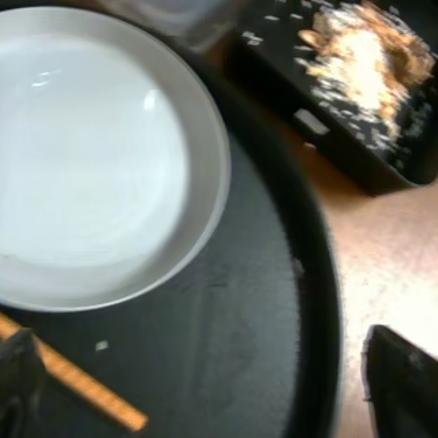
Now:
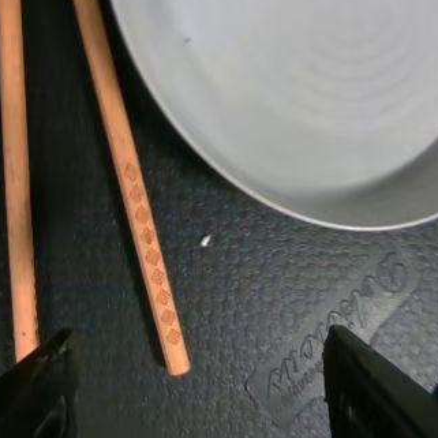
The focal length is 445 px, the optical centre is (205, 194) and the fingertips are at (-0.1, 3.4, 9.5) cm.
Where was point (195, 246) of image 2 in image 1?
[98, 352]
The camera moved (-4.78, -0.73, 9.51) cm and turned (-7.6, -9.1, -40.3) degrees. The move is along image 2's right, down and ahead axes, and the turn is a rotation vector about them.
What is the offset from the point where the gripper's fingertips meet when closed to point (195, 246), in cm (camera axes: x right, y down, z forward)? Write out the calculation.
In image 1: (98, 352)
Lens distortion: small
With the camera's turn undone = (98, 352) rotated by (7.6, 9.1, 40.3) degrees = (115, 212)
Shift in x = 115 - 195 = -80 px
Pixels from centre = 115 - 205 = -90 px
Depth = (focal length * move right - pixels from centre * move ahead) / shift = (445 * (-4.78) - (-90) * 9.51) / (-80) = (-2127.1 - (-855.9)) / (-80) = -1271.2 / (-80) = 15.9 cm
Right of the camera = (x - centre x) * depth / focal length = (195 - 205) * 15.9 / 445 = -0.4 cm
Down from the camera = (y - centre y) * depth / focal length = (246 - 194) * 15.9 / 445 = 1.9 cm
Offset = (right, down, depth) - fingertips = (-0.4, 1.9, 15.9) - (-0.1, 3.4, 9.5) = (-0.3, -1.5, 6.4) cm
Would the fingertips close on that exact spot? no
